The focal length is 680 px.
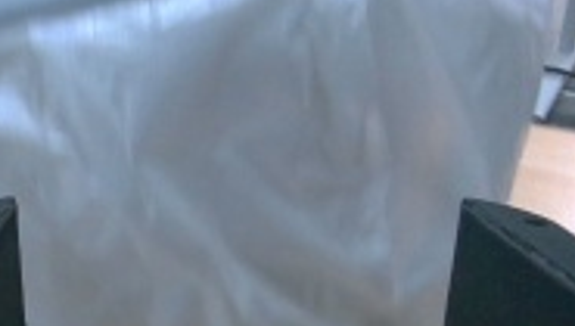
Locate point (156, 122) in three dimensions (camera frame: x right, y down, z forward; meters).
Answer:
(-0.025, -0.008, 0.125)

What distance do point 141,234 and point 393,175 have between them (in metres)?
0.067

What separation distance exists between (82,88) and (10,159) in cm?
2.0

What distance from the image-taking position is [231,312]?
6.00 inches

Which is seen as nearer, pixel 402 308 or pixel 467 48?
pixel 467 48

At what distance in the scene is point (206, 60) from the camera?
0.424 feet

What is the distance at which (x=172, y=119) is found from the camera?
12.8cm

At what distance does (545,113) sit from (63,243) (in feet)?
5.339

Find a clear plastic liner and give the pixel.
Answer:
(141, 237)

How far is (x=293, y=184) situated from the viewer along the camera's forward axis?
0.156 metres

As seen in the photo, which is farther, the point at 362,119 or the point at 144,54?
the point at 362,119

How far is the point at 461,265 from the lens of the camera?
99 mm

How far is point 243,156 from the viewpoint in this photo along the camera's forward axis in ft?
0.477

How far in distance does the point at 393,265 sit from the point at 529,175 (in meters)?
0.319

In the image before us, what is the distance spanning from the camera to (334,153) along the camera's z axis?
159 mm

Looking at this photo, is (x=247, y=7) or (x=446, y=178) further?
(x=446, y=178)

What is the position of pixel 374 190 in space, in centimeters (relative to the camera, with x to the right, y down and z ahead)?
(2.0, 0.7, 17.0)

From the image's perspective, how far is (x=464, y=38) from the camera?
0.546ft
